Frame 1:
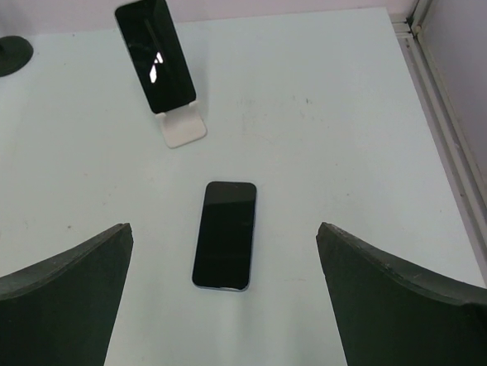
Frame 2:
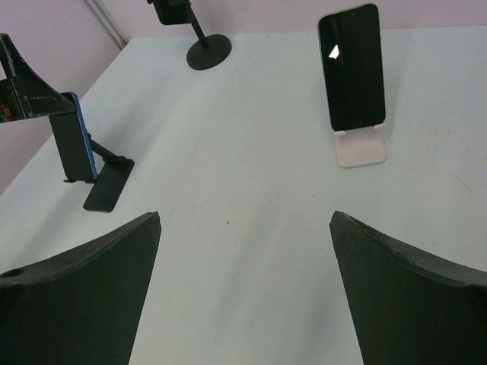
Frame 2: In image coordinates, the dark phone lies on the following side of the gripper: right.
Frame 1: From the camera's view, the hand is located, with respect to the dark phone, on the right.
